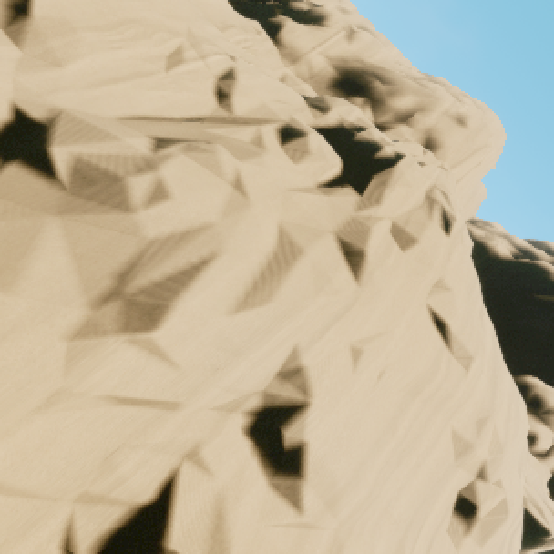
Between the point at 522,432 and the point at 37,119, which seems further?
the point at 522,432

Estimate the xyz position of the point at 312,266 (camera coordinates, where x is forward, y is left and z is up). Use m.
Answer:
(10.08, -0.66, 0.18)

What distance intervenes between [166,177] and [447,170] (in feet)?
37.7

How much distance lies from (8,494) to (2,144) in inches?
204

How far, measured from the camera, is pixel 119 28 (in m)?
12.4

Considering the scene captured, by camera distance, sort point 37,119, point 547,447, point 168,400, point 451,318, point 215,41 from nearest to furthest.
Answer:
1. point 168,400
2. point 37,119
3. point 451,318
4. point 215,41
5. point 547,447

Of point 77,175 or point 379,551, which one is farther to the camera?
point 379,551

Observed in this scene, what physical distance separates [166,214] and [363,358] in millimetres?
4236

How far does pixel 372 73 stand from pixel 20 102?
15640 mm

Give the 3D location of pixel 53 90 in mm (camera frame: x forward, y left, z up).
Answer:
(10705, 3775, 3249)

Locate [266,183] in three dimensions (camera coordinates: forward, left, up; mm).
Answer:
(11333, 129, 1818)

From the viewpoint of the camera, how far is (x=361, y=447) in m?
10.6

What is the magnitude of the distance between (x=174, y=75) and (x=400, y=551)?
36.1 ft

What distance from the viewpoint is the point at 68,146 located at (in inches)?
383

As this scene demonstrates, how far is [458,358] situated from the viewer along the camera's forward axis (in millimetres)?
12743

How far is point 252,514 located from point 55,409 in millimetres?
3756

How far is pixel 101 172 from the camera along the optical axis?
9.57m

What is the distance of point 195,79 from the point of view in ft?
44.8

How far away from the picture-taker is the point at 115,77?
38.8ft

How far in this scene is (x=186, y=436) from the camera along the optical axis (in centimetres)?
913

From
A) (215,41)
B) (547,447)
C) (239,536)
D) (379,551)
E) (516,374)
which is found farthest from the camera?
(516,374)

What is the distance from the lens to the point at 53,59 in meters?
11.2

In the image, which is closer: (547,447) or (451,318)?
(451,318)
